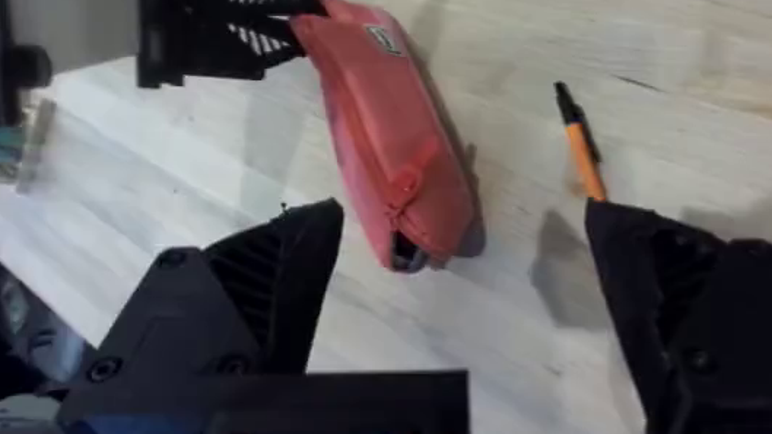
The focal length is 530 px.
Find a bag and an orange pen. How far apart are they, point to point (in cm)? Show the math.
Bag: at (406, 184), depth: about 34.4 cm
Orange pen: at (585, 152), depth: about 37.2 cm
Difference in the image plane: about 12.4 cm
Depth difference = 37.2 - 34.4 = 2.8 cm
Total distance = sqrt(difference in the image plane^2 + depth difference^2) = sqrt(12.4^2 + 2.8^2) = 12.7 cm
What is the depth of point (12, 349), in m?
1.184
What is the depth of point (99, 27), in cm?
29.2
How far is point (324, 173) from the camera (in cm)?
48.2
